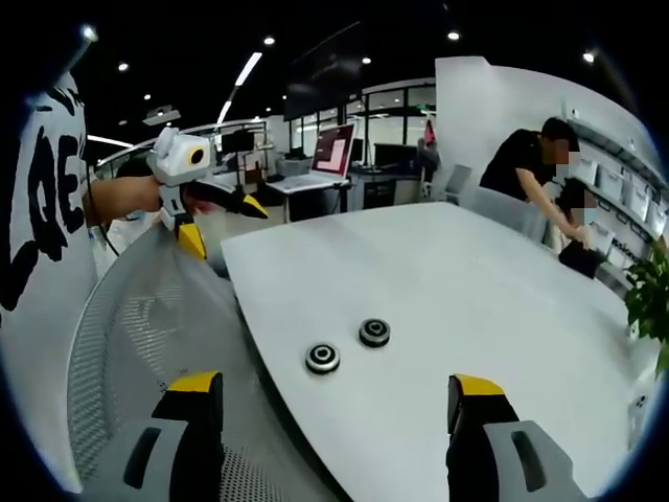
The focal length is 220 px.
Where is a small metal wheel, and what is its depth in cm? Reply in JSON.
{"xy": [324, 360], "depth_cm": 24.7}
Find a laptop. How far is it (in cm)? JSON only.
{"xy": [330, 161], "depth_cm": 83.4}
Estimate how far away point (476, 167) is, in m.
1.669
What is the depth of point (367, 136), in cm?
328.9
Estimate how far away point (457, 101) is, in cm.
152.7
